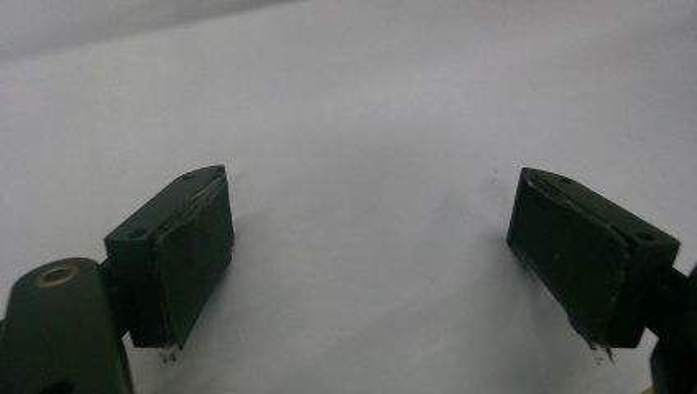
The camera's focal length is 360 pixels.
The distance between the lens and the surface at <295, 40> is 6.4 inches.
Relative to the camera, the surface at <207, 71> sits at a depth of 5.8 inches.
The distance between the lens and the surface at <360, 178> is 4.7 inches.
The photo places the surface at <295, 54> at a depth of 6.1 inches.
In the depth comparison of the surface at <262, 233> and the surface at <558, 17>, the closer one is the surface at <262, 233>.
